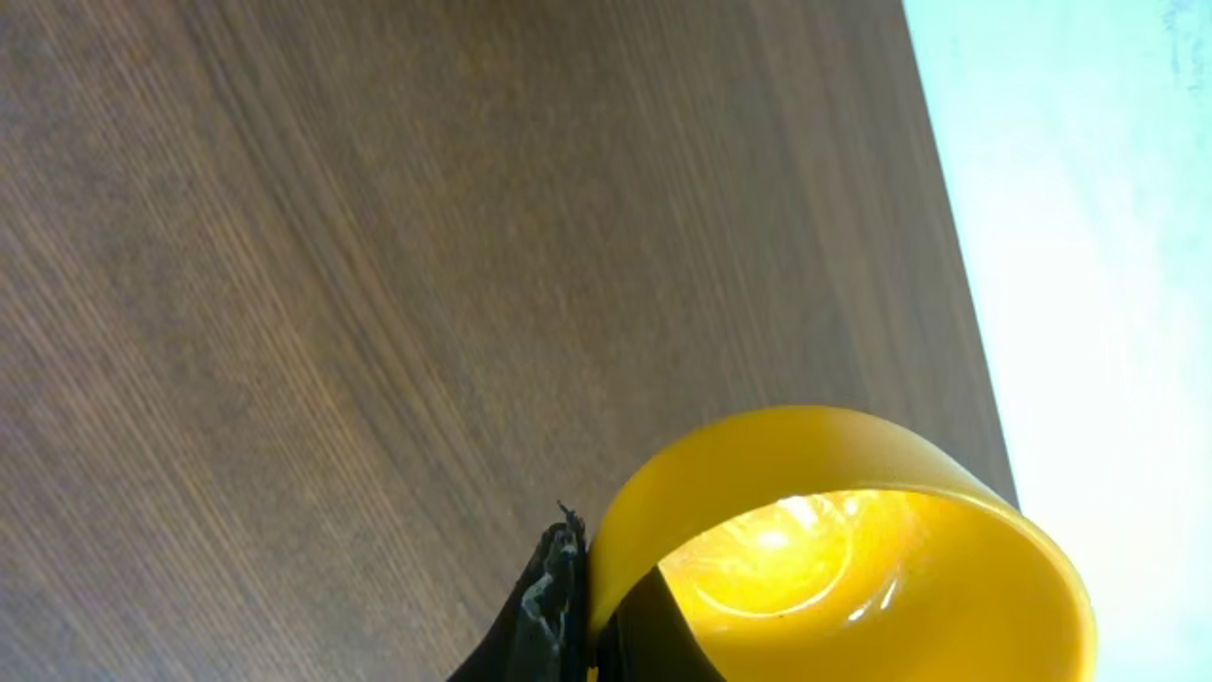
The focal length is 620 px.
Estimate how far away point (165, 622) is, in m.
0.198
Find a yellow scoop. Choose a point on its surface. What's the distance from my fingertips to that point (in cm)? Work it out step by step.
Where the fingertips would meet: pixel (601, 559), depth ≈ 9.5 cm
Yellow scoop: pixel (856, 569), depth ≈ 11.7 cm
Ahead = object depth - fingertip depth = 11.7 - 9.5 = 2.2 cm
Right of the fingertips ≈ 4.9 cm
Down from the fingertips ≈ 1.0 cm
Straight-line distance = sqrt(ahead^2 + right^2 + down^2) = sqrt(2.2^2 + 4.9^2 + 1.0^2) = 5.5 cm
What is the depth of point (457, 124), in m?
0.250
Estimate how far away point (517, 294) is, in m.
0.265
